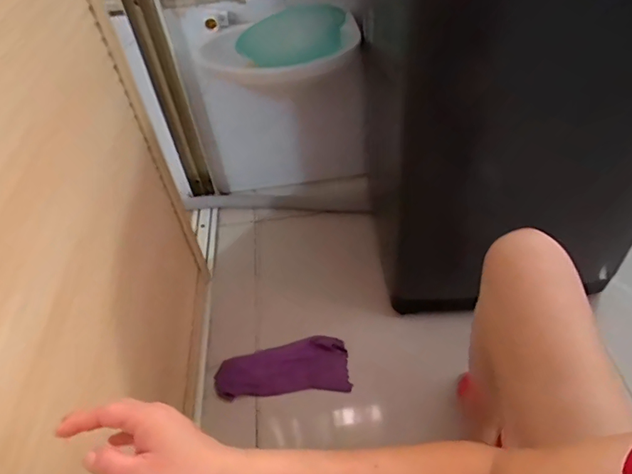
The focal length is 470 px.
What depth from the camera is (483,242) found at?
1.060 meters

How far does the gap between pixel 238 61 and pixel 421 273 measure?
691mm

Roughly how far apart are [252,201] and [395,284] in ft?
2.228

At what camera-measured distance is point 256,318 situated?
134.2cm

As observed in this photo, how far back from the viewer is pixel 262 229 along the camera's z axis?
5.111 feet

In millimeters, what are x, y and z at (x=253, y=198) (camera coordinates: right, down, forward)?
(-217, -134, 1643)

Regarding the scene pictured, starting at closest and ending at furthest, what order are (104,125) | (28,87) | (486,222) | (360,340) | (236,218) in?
1. (28,87)
2. (104,125)
3. (486,222)
4. (360,340)
5. (236,218)

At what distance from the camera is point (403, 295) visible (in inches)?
46.34

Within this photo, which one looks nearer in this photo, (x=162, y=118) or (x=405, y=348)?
(x=405, y=348)

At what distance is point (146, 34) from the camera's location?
1252mm

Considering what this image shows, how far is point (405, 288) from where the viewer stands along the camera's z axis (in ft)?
3.824

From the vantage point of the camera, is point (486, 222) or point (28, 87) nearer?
point (28, 87)

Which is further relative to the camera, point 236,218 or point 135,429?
point 236,218

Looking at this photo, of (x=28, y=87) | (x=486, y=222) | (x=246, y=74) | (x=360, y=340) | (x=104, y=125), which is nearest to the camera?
(x=28, y=87)

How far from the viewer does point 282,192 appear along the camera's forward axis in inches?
66.50

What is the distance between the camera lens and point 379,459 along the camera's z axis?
0.384m

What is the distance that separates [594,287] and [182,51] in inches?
50.30

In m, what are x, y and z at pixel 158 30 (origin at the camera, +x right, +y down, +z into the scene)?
(-0.417, -0.546, 1.249)

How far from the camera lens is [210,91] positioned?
4.894ft

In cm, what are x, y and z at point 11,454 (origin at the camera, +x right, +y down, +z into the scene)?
(-30.9, 22.1, 47.9)

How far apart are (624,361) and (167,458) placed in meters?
1.297

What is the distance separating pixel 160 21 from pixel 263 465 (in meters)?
1.197

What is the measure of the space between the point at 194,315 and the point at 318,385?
1.172ft
